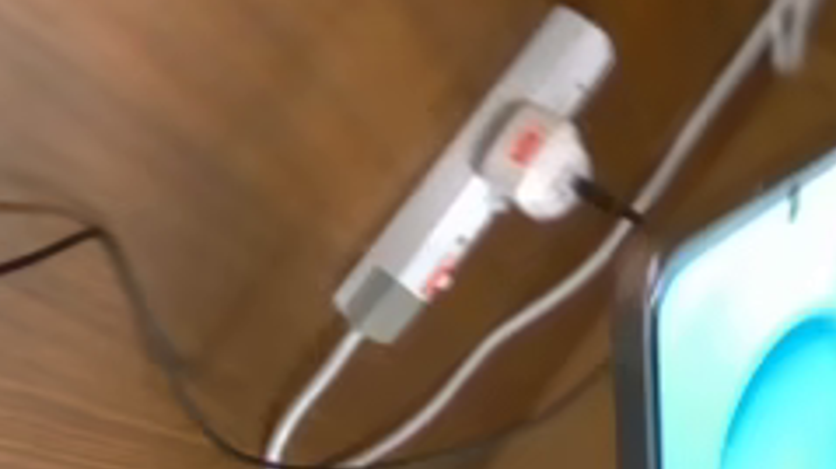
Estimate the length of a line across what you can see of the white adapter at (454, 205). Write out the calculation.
Actual size ≈ 20.2 cm
Edges: (360, 330), (593, 24)
Size in pixels = √((593 − 360)² + (330 − 24)²) = 385 px
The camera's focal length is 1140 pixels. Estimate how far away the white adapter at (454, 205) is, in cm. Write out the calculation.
Depth = focal length × actual size ÷ size in pixels = 1140 × 20.2 ÷ 385 = 59.8 cm
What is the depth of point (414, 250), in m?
0.584
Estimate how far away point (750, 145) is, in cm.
95.2
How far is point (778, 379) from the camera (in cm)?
17.9
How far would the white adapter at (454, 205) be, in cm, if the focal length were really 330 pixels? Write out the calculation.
Depth = focal length × actual size ÷ size in pixels = 330 × 20.2 ÷ 385 = 17.3 cm
